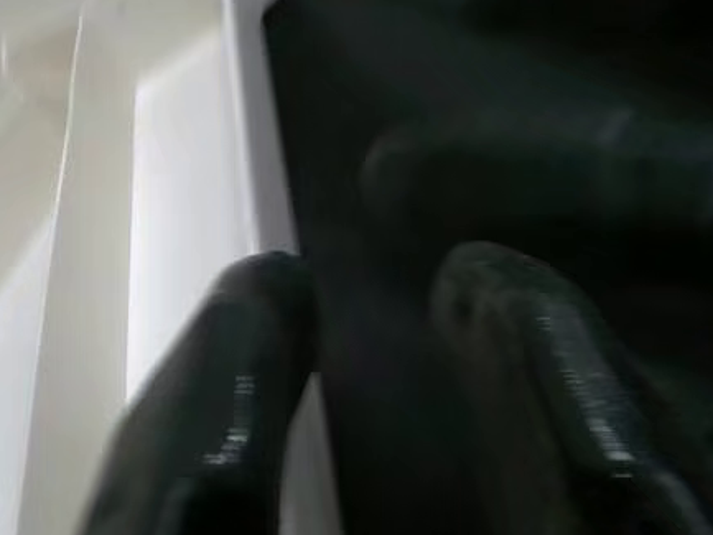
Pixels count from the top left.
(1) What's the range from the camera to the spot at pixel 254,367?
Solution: 6.7 centimetres.
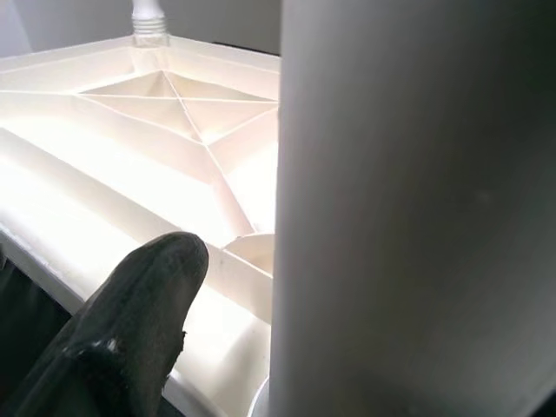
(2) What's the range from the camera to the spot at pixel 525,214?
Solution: 4.6 centimetres.
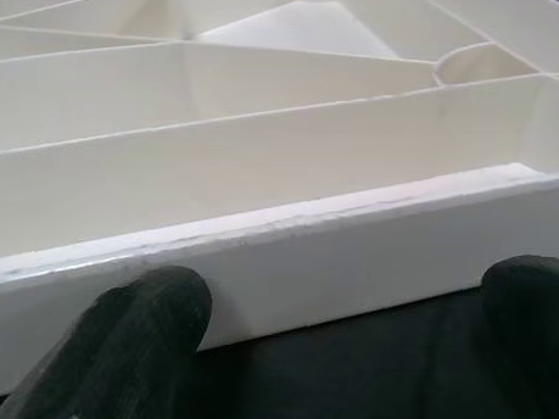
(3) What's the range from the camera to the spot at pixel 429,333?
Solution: 11.4 centimetres.
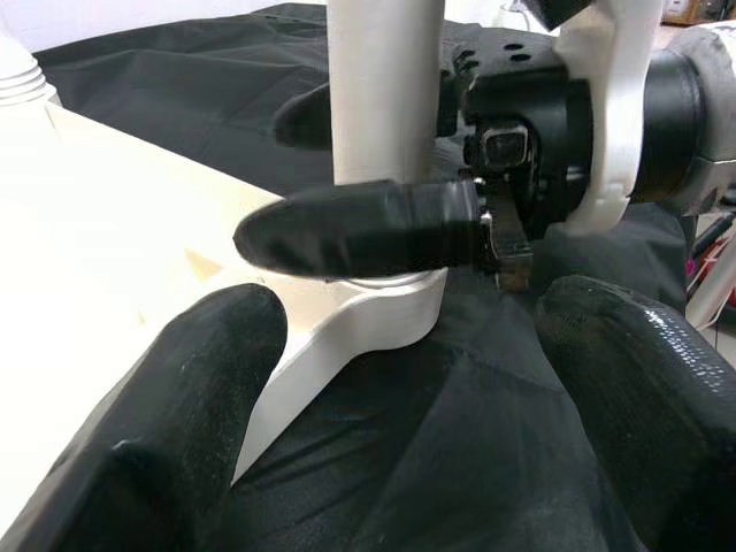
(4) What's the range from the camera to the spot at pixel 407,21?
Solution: 13.1 centimetres.
